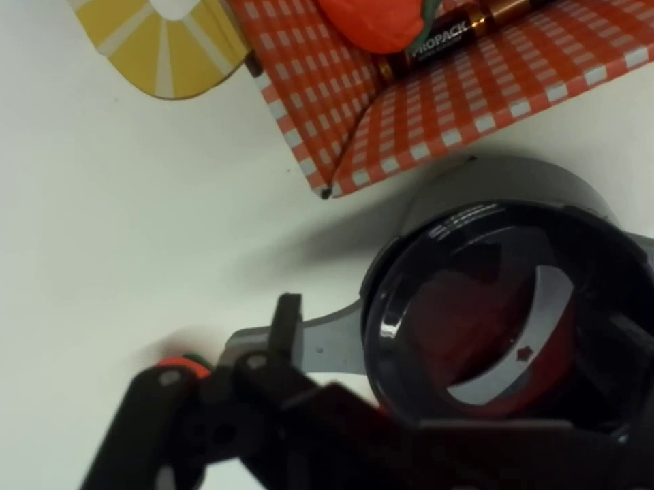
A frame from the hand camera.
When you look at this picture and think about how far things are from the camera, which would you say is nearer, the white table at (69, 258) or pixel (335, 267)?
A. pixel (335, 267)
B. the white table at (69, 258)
A
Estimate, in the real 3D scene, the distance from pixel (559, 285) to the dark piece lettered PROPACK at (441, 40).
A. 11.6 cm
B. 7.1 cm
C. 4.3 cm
A
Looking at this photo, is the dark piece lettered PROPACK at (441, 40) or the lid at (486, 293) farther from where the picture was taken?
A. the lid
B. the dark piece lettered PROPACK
B
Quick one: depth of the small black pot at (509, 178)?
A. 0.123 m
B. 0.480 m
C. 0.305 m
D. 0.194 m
D
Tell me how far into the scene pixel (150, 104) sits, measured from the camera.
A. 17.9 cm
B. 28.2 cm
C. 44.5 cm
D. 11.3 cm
B
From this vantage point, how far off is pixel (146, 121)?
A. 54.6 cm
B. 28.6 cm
B
